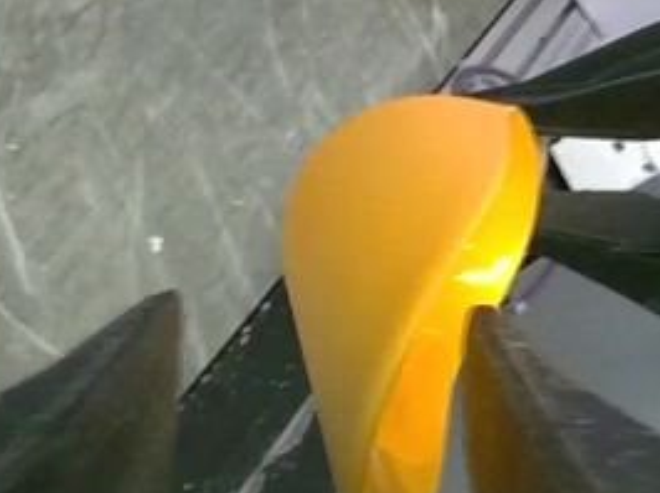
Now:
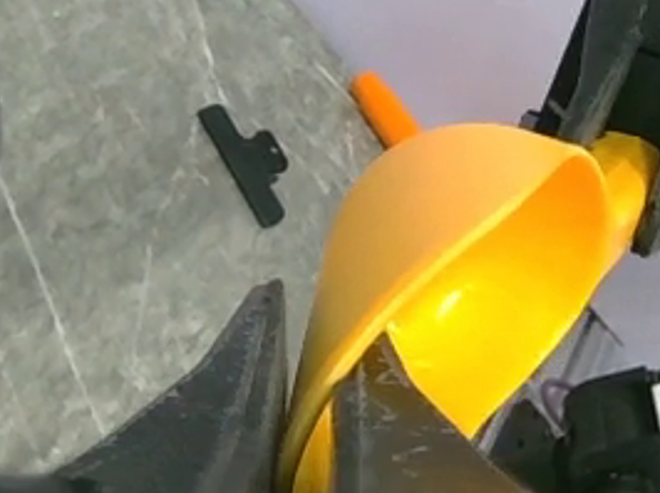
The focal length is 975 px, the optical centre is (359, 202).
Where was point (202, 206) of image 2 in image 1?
out of view
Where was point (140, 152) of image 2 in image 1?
out of view
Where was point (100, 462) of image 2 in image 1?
on the gripper
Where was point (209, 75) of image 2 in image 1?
out of view
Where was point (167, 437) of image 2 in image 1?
on the gripper
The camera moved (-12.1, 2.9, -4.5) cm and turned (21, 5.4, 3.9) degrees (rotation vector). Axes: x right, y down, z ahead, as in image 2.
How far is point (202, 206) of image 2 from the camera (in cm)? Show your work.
Same point in image 1: out of view, so can't triangulate
Depth by eye ≈ 66.8 cm
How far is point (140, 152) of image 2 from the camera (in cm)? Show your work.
Same point in image 1: out of view, so can't triangulate
Depth by eye ≈ 65.7 cm
